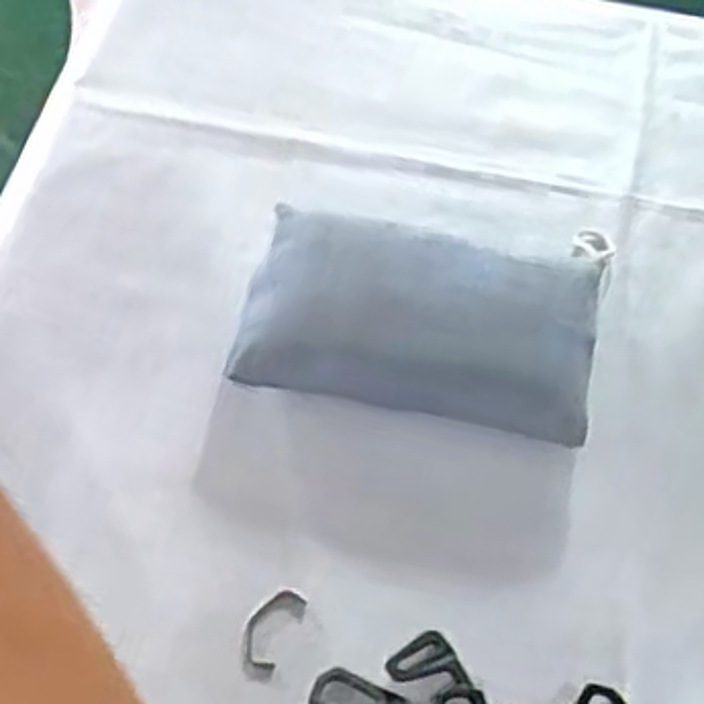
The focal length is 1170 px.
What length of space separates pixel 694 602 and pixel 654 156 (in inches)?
10.70

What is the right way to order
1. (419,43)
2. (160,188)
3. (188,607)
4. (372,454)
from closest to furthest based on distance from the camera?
(188,607)
(372,454)
(160,188)
(419,43)

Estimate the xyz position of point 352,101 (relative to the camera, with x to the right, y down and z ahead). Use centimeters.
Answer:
(0.0, -14.0, 66.7)

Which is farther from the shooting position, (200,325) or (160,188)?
(160,188)

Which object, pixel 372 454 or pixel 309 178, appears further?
pixel 309 178

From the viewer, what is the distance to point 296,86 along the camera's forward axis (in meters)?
0.672

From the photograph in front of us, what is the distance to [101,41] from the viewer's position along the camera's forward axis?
697 mm

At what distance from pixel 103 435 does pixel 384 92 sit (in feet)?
0.891

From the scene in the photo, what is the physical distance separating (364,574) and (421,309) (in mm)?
128

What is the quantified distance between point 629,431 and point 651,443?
0.040 feet

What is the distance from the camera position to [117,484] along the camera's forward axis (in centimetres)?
50.7

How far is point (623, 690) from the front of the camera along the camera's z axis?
1.556 ft

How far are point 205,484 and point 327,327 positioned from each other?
3.65 inches

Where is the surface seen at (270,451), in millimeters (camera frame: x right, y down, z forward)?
(-37, 45, 525)

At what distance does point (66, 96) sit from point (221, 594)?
1.083 ft

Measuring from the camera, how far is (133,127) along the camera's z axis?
0.655 metres

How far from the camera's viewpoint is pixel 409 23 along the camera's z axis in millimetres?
720

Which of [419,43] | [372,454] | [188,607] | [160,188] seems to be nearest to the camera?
[188,607]

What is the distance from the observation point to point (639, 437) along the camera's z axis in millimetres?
553

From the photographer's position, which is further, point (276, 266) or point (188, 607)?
point (276, 266)

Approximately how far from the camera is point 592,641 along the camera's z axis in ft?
1.597

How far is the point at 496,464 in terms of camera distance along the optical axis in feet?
1.752

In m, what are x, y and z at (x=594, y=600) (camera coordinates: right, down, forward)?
(0.105, 0.107, 0.500)
